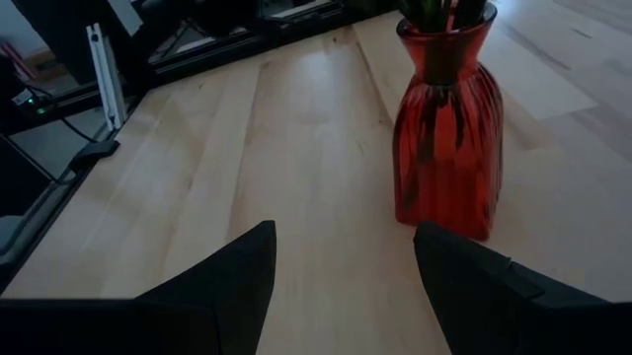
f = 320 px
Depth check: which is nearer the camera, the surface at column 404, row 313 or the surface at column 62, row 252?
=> Closer: the surface at column 404, row 313
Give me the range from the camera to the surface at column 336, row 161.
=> Maybe 10.0 inches.
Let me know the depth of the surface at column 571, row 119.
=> About 8.4 inches from the camera.
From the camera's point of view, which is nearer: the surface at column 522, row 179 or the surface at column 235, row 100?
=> The surface at column 522, row 179 is nearer the lens.
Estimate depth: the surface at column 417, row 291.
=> Somewhere near 6.4 inches.
